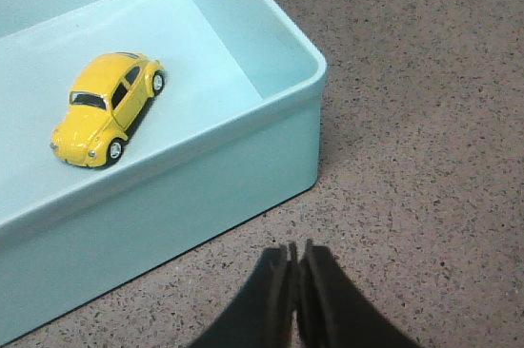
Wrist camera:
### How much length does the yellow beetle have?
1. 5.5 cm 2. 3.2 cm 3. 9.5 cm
3

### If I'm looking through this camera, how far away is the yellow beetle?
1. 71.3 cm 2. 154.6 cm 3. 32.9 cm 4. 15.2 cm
3

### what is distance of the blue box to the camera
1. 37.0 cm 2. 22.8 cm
2

